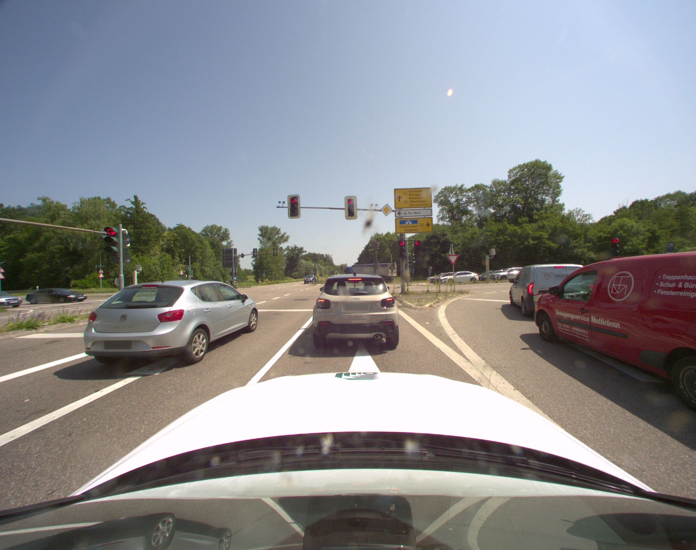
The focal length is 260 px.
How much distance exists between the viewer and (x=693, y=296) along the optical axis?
112 inches

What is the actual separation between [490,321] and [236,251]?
41192 mm

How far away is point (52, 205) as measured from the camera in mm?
62351

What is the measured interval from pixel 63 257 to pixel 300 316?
88.0 m

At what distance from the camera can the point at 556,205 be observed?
59.5 m

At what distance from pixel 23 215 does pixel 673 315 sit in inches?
4807

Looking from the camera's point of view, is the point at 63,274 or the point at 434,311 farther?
the point at 63,274

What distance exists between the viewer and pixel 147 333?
158 inches

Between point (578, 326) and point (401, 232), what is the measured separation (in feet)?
41.6

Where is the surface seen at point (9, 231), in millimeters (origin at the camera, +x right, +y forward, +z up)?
(-94061, 71309, 11404)

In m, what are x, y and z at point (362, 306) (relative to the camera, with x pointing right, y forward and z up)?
(0.20, 5.15, -0.65)

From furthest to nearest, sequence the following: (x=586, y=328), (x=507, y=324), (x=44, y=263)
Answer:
(x=44, y=263), (x=507, y=324), (x=586, y=328)

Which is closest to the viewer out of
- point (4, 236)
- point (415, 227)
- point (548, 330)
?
point (548, 330)

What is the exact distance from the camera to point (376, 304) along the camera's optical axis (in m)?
5.05

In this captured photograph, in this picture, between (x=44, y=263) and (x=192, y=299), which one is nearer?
(x=192, y=299)

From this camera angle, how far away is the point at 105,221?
62679 millimetres

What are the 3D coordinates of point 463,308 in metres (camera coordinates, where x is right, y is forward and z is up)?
(4.64, 10.88, -1.45)

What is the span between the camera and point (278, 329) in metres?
7.36

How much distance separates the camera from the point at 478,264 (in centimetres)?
5018

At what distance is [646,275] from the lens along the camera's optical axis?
345cm

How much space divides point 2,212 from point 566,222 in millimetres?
148283

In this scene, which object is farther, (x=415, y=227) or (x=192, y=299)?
(x=415, y=227)

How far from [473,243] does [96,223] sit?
267 feet
